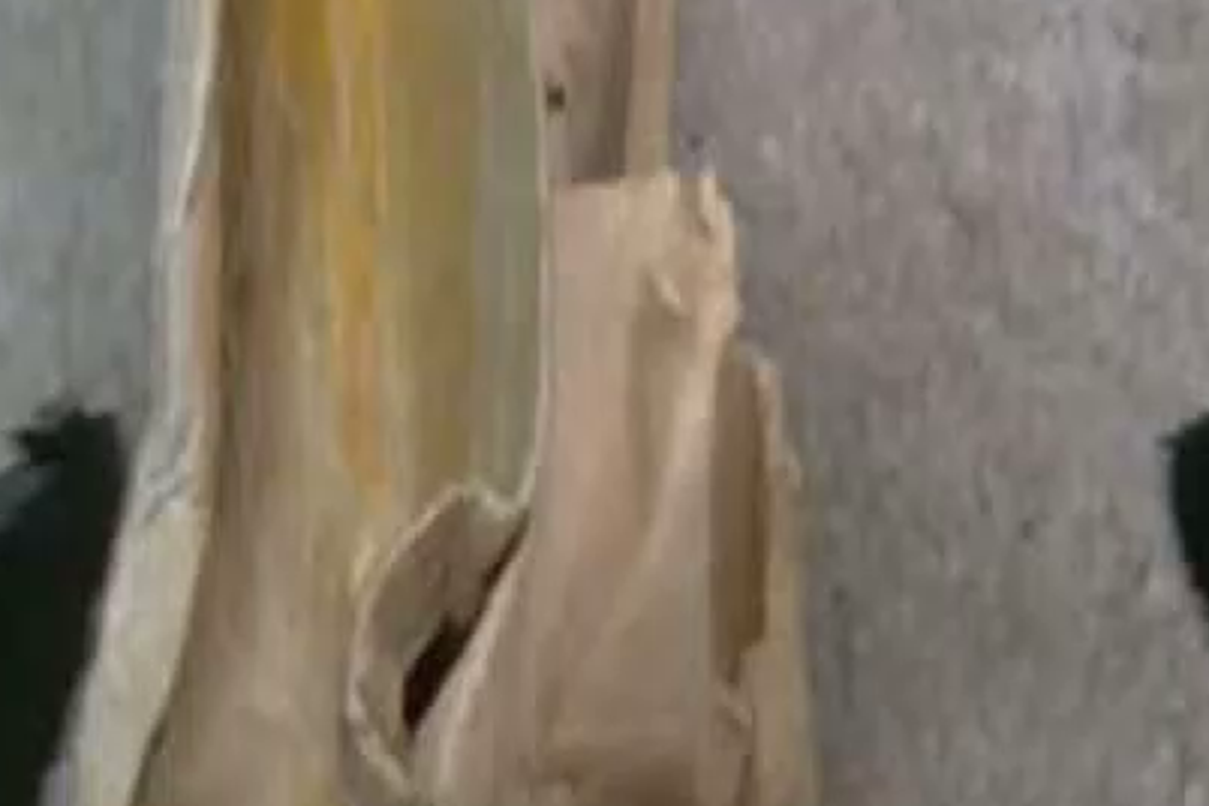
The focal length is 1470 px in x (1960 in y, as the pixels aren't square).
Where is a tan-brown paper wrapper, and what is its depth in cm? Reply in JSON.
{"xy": [440, 750], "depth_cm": 10.5}
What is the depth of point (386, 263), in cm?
12.6
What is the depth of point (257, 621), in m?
0.132
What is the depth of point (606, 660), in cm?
11.6
